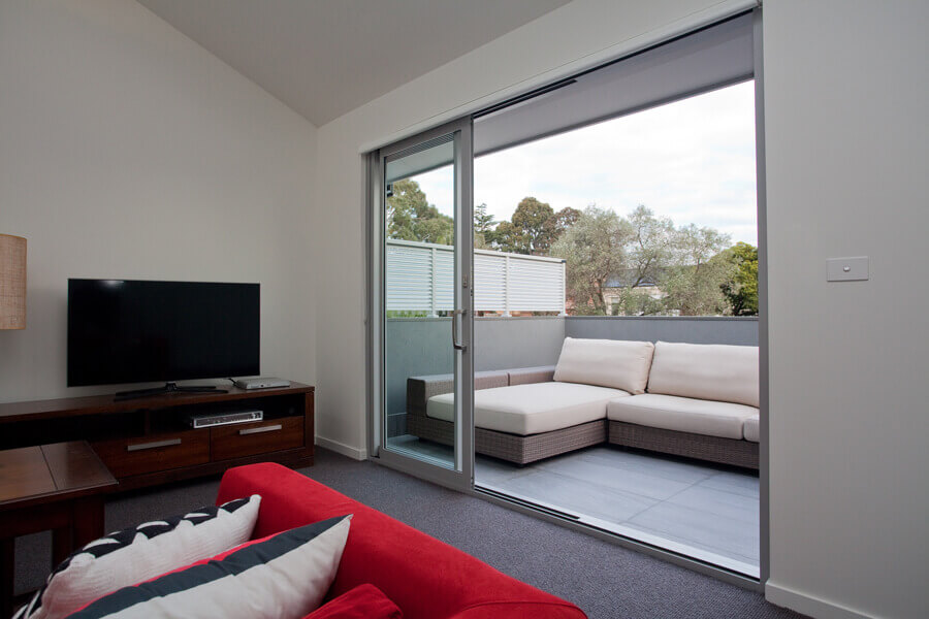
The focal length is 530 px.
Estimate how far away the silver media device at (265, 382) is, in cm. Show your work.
Edge pixels: (233, 384), (290, 381)
True size ≈ 38.5 cm
Size in pixels = √((290 − 233)² + (384 − 381)²) = 57 px
Depth = focal length × true size / size in pixels = 530 × 38.5 / 57 = 358.0 cm
